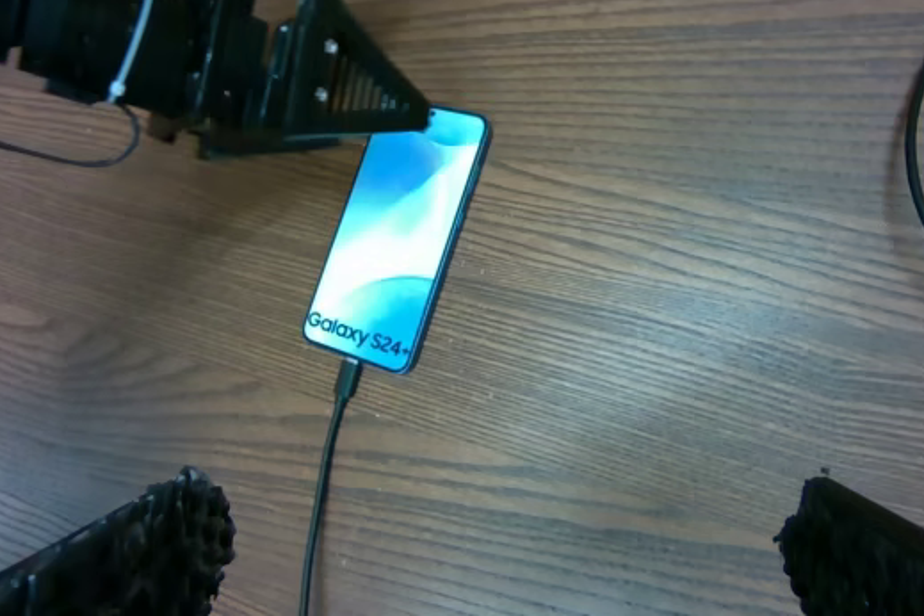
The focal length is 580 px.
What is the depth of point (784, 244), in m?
0.29
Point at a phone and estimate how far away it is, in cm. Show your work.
Location: (419, 173)
Opposite edges: (355, 357), (441, 108)
Span in pixels = √((441 − 355)² + (357 − 108)²) = 263 px
Physical span ≈ 15.6 cm
Depth = focal length × physical span / span in pixels = 580 × 15.6 / 263 = 34.4 cm
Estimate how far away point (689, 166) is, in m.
0.31
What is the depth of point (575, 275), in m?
0.32
